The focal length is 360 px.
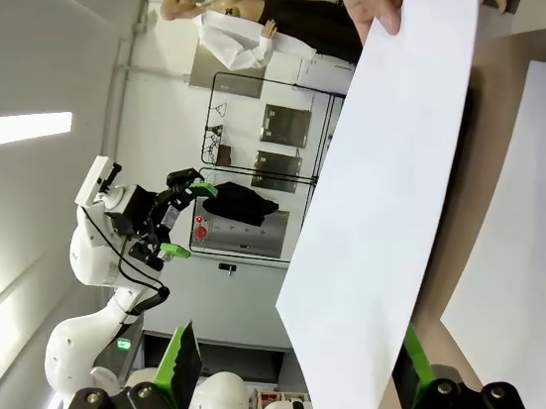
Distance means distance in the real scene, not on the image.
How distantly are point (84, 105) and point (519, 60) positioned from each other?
3.652 m

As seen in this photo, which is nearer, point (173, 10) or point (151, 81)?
point (173, 10)

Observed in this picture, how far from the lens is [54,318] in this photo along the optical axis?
9.534 ft

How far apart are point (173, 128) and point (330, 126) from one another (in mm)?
1914

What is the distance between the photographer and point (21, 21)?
1729 millimetres

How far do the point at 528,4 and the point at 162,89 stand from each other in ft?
12.738

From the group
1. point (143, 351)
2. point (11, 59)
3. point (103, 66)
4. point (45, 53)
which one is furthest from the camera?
point (143, 351)

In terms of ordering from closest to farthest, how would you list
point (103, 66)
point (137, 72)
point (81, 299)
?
point (103, 66)
point (81, 299)
point (137, 72)

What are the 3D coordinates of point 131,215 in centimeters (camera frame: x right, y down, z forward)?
(-20.2, 1.4, 48.3)

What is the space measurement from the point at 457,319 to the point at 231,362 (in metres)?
4.977

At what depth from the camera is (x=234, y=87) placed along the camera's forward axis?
4.123 meters

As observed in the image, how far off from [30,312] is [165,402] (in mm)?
3236

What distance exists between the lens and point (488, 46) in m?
0.330

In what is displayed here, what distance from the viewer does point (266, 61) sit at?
1900 mm

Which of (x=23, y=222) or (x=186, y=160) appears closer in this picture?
(x=23, y=222)

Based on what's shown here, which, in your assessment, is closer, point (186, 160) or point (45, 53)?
point (45, 53)

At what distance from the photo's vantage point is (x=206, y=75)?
405.8 centimetres

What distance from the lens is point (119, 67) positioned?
12.384 ft

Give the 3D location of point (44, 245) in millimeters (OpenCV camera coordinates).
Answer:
(-2035, 331, 2710)

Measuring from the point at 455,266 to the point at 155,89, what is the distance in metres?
4.320

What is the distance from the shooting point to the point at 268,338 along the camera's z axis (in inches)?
195.59

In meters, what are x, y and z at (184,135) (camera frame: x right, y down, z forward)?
(-1.077, -0.849, 4.232)

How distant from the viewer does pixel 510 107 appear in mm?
291
